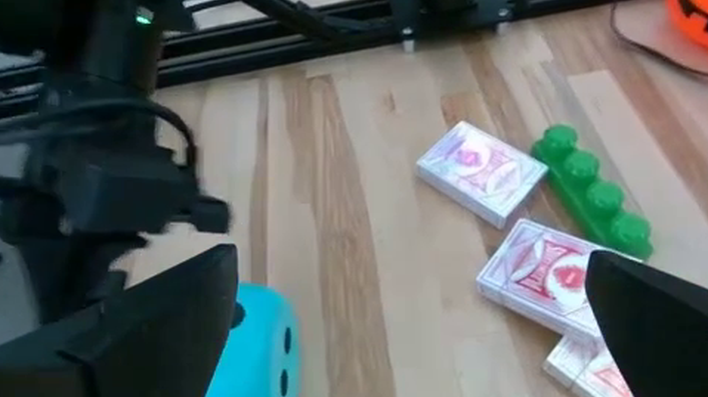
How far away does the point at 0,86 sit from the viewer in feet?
1.903

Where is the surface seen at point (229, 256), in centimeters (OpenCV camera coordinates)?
(-2.6, 1.2, 10.4)

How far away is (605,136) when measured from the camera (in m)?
0.427

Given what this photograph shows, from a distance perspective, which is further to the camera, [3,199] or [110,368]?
[3,199]

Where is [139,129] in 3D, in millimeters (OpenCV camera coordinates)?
(-115, -37, 260)

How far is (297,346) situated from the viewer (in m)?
0.348

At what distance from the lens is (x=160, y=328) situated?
0.076m

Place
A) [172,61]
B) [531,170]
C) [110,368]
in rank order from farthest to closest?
[172,61] → [531,170] → [110,368]

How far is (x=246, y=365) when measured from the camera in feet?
0.921

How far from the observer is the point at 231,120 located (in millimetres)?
515

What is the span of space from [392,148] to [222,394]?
10.49 inches

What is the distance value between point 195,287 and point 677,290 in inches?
3.31

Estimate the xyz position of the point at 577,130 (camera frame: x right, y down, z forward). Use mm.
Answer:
(207, -63, 437)

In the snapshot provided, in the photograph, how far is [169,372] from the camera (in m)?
0.079

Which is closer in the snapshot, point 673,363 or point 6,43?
point 673,363

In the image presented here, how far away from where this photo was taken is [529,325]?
342 mm

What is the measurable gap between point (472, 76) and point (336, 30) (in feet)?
0.524

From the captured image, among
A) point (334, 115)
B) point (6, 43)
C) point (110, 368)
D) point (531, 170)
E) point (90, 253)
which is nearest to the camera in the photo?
point (110, 368)

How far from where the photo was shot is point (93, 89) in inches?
9.76

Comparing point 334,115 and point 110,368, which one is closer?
point 110,368

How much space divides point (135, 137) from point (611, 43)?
0.476 meters

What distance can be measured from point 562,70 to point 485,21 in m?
0.098

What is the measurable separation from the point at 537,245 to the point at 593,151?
0.131 m
